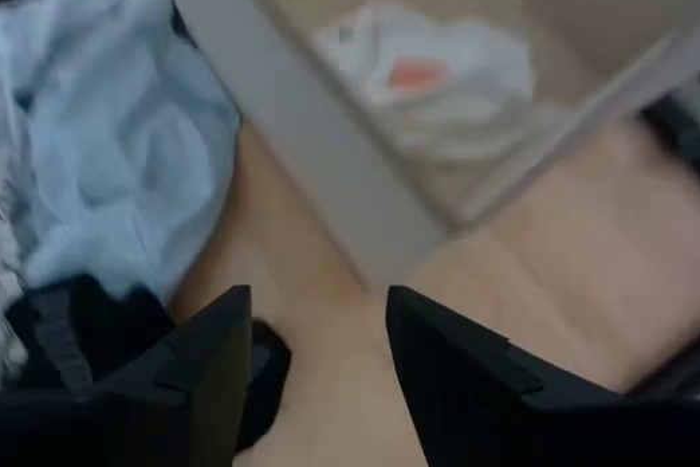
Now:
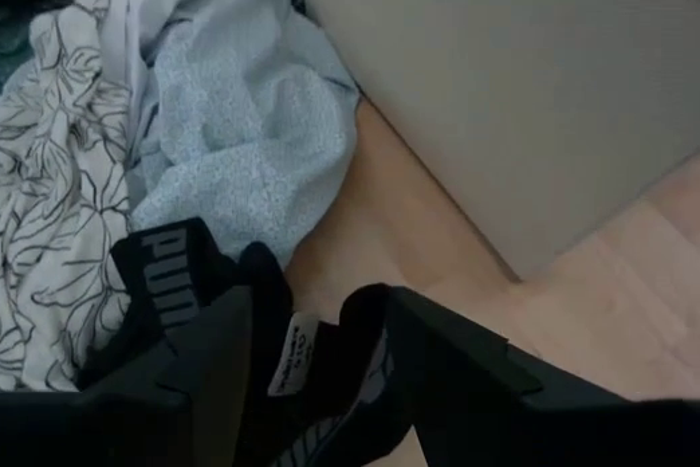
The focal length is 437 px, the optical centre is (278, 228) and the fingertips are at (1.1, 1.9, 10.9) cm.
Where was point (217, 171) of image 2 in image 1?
[96, 228]
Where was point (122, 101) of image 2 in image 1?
[4, 153]
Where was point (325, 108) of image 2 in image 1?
[195, 154]
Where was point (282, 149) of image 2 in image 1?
[155, 199]
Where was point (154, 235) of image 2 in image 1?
[41, 297]
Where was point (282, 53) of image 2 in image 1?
[158, 89]
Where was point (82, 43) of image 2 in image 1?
out of view
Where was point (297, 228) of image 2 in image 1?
[174, 265]
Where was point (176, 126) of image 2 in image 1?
[54, 189]
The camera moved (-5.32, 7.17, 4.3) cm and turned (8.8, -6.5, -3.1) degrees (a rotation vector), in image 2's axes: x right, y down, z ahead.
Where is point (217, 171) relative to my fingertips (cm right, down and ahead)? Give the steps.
Match in image 1: (96, 228)
Lens distortion: small
Without the rotation = (96, 228) rotated by (-8.8, 6.5, 3.1) degrees = (149, 286)
Parallax in y = 286 - 171 = 115 px
Pixels from centre = 286 - 228 = 58 px
Depth = (focal length * move down - pixels from centre * move ahead) / parallax = (437 * 7.17 - 58 * 4.3) / 115 = (3133.29 - 249.4) / 115 = 2883.89 / 115 = 25.1 cm
Right of the camera = (x - centre x) * depth / focal length = (217 - 278) * 25.1 / 437 = -3.5 cm
Down from the camera = (y - centre y) * depth / focal length = (171 - 228) * 25.1 / 437 = -3.3 cm
Offset = (right, down, depth) - fingertips = (-3.5, -3.3, 25.1) - (1.1, 1.9, 10.9) = (-4.6, -5.2, 14.2) cm
Is that point where the fingertips would close? no
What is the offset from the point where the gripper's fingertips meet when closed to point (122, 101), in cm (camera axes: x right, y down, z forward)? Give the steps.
Match in image 1: (4, 153)
Lens distortion: small
Without the rotation = (4, 153) rotated by (-8.8, 6.5, 3.1) degrees = (75, 211)
Parallax in y = 211 - 101 = 110 px
Pixels from centre = 211 - 228 = -17 px
Depth = (focal length * move down - pixels from centre * move ahead) / parallax = (437 * 7.17 - (-17) * 4.3) / 110 = (3133.29 - (-73.1)) / 110 = 3206.39 / 110 = 29.1 cm
Right of the camera = (x - centre x) * depth / focal length = (122 - 278) * 29.1 / 437 = -10.4 cm
Down from the camera = (y - centre y) * depth / focal length = (101 - 228) * 29.1 / 437 = -8.5 cm
Offset = (right, down, depth) - fingertips = (-10.4, -8.5, 29.1) - (1.1, 1.9, 10.9) = (-11.5, -10.4, 18.2) cm
Is that point where the fingertips would close? no
